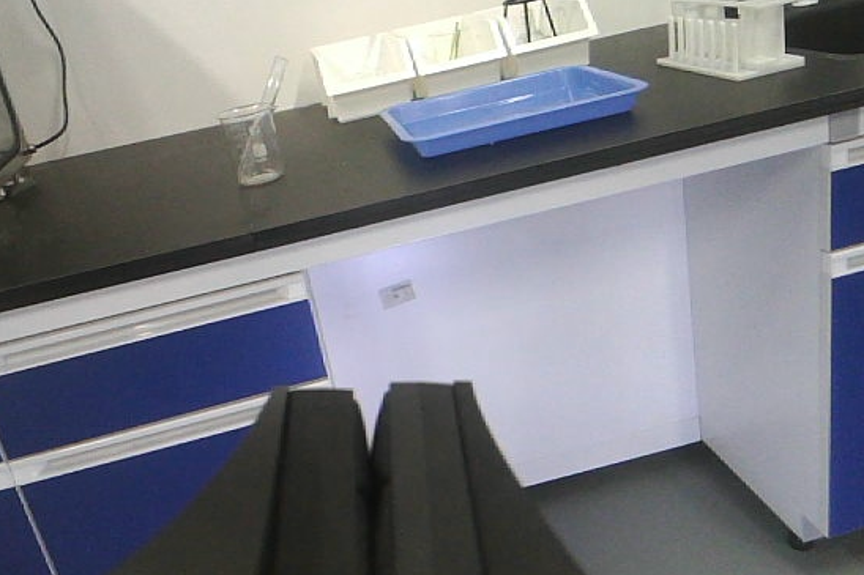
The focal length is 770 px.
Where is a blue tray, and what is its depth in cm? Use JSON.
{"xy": [453, 115], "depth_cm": 117.8}
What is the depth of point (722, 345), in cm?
131.2
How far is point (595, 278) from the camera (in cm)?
134.9
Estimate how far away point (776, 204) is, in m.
1.07
